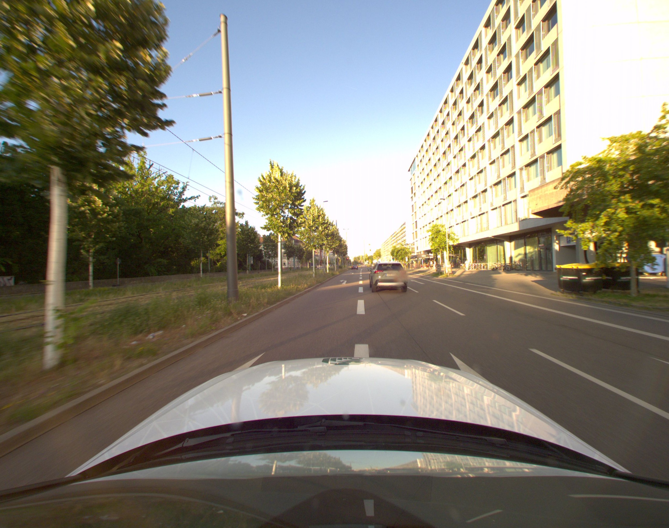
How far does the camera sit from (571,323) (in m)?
6.11

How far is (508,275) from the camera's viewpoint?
22052 mm

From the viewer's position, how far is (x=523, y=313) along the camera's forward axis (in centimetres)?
740

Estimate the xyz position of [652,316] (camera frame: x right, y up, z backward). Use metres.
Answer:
(8.59, -1.47, -6.86)

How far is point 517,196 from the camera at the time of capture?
83.6 ft

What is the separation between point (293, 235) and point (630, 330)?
40.2 ft

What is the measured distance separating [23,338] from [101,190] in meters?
2.61

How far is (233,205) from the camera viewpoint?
852 cm

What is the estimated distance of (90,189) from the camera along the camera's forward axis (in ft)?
13.9

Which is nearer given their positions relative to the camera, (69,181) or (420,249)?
(69,181)

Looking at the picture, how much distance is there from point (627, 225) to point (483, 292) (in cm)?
556

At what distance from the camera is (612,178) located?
9.19 meters

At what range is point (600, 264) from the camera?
1030 centimetres

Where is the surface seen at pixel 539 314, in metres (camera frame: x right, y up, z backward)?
(5.77, -1.48, -7.23)

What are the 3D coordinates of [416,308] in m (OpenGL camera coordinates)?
(2.58, -1.51, -8.38)

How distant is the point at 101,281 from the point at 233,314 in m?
27.8

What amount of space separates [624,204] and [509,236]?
2482cm

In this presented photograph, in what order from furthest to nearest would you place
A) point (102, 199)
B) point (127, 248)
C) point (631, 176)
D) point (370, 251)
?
point (370, 251)
point (127, 248)
point (631, 176)
point (102, 199)

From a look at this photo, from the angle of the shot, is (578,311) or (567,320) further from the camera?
(578,311)

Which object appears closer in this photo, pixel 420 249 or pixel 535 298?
pixel 535 298

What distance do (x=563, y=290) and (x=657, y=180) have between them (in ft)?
16.6

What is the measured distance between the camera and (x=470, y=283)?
18394 millimetres

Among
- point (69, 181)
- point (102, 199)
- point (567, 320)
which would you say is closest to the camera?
point (69, 181)
